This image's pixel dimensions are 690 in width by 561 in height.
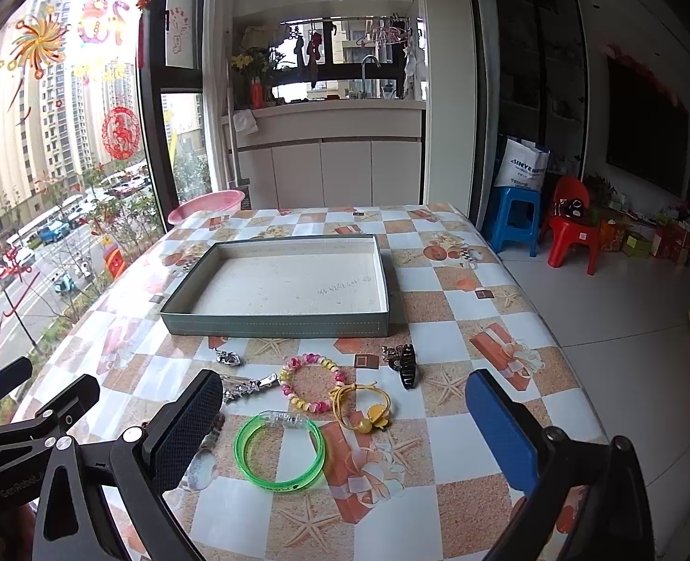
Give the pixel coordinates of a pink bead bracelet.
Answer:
(309,382)

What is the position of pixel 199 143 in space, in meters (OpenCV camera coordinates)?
(-0.892, -0.851, 1.468)

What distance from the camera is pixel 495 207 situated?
1567mm

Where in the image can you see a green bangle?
(278, 449)

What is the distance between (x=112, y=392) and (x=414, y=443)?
34.0 centimetres

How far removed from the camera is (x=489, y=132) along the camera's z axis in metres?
1.26

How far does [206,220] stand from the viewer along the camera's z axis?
0.68m

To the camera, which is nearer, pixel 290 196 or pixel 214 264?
pixel 214 264

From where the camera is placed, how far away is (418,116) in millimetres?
1377

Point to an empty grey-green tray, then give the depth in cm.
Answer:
(275,325), 31.7 cm

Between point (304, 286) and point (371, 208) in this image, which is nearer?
point (304, 286)

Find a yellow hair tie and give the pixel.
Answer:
(362, 406)

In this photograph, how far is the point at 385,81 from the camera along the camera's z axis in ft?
5.75

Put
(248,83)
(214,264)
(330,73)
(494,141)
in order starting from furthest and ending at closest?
1. (330,73)
2. (248,83)
3. (494,141)
4. (214,264)

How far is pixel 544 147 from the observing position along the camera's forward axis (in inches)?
52.25

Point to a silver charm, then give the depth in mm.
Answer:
(227,357), 295 mm

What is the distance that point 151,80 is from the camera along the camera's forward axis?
0.87m

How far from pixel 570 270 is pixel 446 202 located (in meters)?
0.99

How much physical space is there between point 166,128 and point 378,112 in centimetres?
112.1

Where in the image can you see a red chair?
(572, 229)

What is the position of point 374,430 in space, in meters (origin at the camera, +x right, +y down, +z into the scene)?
(0.025, 0.130, 0.225)

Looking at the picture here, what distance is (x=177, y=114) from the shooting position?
1.19 m

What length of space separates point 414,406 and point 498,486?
0.11m
